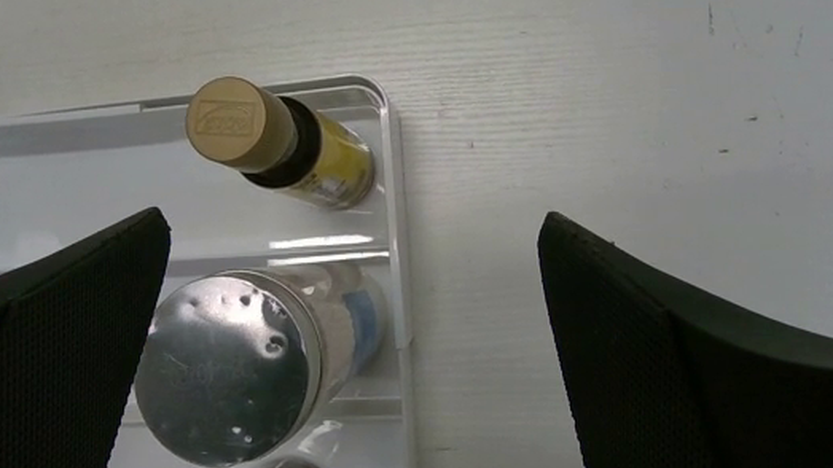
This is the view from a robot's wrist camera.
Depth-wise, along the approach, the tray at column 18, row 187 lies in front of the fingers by 142mm.
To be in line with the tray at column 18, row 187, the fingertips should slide 214mm left.
